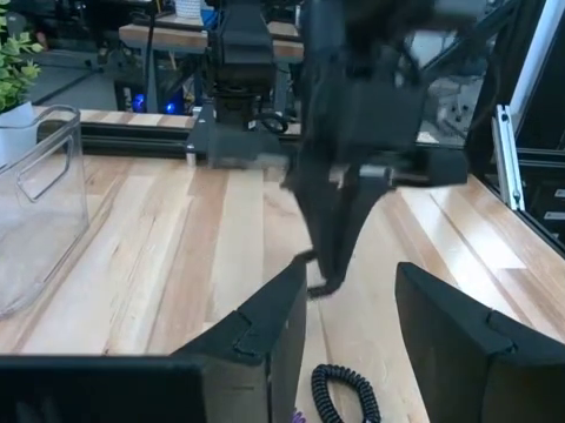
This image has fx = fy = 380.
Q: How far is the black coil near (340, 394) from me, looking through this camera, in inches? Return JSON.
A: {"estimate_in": 9.3}
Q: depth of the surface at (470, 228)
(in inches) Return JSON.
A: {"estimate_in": 16.6}
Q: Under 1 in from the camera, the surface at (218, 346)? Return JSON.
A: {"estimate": false}
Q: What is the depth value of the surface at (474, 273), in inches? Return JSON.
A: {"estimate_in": 13.8}
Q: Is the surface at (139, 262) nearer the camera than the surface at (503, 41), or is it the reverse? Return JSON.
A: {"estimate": "surface at (139, 262)"}
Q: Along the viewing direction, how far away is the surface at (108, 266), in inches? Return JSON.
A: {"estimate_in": 13.1}
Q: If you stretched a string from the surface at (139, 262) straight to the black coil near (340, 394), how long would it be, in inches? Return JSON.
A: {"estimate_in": 7.9}
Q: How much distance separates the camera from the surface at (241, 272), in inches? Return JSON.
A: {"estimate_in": 13.2}
